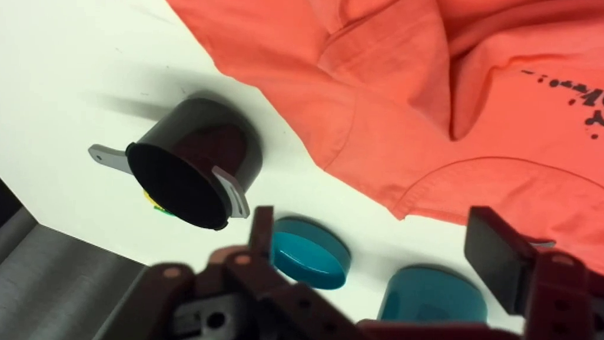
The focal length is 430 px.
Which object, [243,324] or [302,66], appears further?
[302,66]

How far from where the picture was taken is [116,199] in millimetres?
680

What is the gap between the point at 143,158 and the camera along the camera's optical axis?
0.426 m

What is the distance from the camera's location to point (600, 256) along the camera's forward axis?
1.161 ft

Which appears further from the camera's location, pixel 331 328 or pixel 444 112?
pixel 444 112

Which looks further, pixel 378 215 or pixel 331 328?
pixel 378 215

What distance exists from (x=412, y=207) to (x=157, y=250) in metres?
0.533

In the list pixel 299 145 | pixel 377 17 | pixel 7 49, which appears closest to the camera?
pixel 377 17

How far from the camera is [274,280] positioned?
0.109 meters

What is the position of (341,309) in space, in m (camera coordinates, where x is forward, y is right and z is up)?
(0.653, 0.059, -0.210)

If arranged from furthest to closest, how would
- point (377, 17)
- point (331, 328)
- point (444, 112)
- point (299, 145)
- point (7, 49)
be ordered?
point (7, 49)
point (299, 145)
point (444, 112)
point (377, 17)
point (331, 328)

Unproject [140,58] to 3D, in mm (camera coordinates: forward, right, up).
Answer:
(412, -155, 108)

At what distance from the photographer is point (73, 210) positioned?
79.7 cm

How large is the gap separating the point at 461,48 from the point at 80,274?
1119 mm

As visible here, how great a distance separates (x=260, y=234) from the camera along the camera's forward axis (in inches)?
5.35

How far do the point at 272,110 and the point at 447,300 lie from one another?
26.4 centimetres

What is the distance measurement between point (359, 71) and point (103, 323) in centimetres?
99.7

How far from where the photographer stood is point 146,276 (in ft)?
0.359

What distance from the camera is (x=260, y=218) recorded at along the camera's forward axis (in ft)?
0.483

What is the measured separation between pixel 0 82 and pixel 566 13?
0.617m

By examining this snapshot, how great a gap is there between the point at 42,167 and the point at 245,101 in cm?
48.6

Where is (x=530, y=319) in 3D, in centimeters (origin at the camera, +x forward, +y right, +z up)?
(9.1, 4.7, -3.1)

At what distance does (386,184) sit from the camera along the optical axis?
0.401 meters
